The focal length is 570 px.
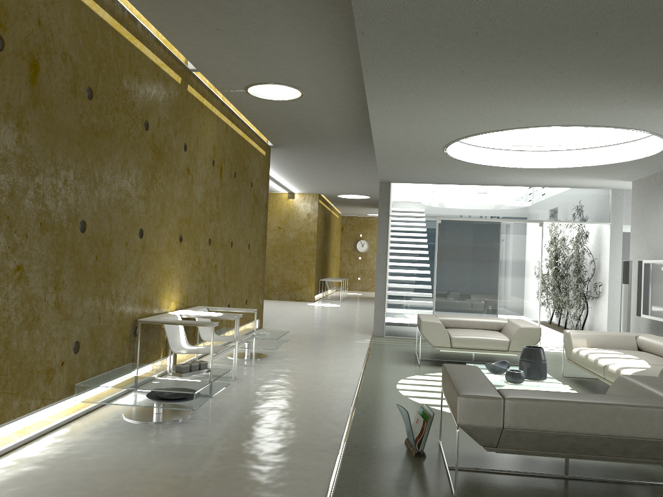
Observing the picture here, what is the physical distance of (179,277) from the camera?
6267mm

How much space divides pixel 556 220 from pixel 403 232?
2.57 metres

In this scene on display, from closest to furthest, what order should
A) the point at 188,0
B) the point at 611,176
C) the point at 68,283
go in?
1. the point at 68,283
2. the point at 188,0
3. the point at 611,176

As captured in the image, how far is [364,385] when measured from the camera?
5.96m

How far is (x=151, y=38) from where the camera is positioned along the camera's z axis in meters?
5.34

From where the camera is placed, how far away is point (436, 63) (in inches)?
159

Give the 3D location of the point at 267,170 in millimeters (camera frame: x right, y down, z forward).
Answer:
(-1158, -1403, 10325)

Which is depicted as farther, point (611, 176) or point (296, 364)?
point (611, 176)

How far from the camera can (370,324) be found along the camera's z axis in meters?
11.8

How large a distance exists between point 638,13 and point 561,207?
22.9ft

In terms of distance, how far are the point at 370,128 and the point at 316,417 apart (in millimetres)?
5159

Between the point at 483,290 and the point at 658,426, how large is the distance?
6.84 metres

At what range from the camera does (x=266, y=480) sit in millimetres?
3292

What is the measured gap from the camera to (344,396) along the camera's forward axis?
5.43 meters

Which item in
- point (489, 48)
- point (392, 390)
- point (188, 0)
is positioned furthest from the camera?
point (392, 390)

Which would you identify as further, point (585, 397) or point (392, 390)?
point (392, 390)

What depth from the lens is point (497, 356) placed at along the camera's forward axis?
27.3ft

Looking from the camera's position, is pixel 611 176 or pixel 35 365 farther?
pixel 611 176

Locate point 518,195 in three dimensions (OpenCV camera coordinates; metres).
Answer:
(3.20, -0.90, 9.83)

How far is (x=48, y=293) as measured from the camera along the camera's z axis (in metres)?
3.89

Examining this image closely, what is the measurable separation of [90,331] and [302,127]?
17.1 ft

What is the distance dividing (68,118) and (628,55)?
3814 millimetres

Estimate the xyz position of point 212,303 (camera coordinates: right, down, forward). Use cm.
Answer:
(-155, 72, 749)
